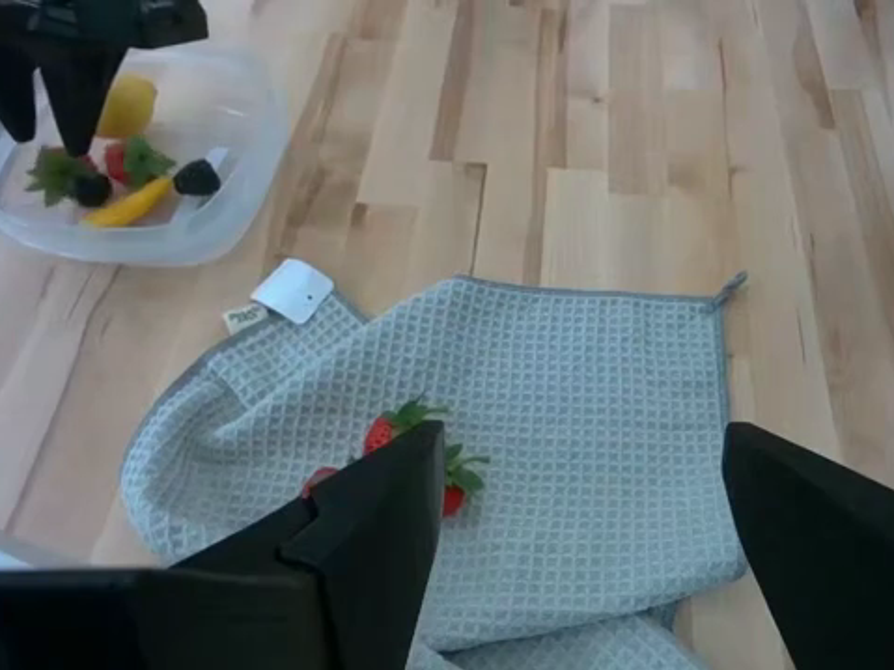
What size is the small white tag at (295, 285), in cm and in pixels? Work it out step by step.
Physical span ~ 3.4 cm
Edge pixels: (280, 312), (308, 266)
Span in pixels = sqrt((308 - 280)**2 + (312 - 266)**2) = 54 px
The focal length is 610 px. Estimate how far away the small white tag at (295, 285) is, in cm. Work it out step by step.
Distance = focal length * physical span / span in pixels = 610 * 3.4 / 54 = 38.4 cm
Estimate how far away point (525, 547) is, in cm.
30.3
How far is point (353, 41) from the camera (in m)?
0.49
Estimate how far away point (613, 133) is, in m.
0.45
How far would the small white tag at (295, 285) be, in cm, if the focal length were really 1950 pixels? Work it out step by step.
Distance = focal length * physical span / span in pixels = 1950 * 3.4 / 54 = 122.8 cm
